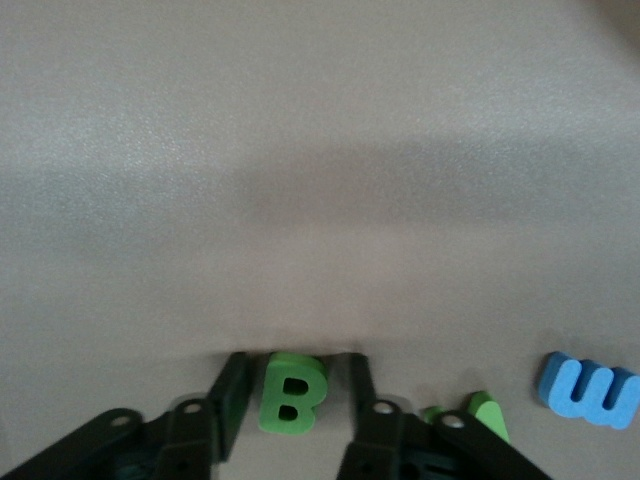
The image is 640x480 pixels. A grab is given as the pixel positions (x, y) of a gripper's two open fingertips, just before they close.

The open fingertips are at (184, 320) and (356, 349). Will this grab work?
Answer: No

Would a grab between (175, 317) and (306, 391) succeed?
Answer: No

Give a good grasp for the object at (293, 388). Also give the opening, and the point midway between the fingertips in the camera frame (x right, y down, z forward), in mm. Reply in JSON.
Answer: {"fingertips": [[210, 373], [375, 404]], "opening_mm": 68, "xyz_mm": [-12, 59, 156]}

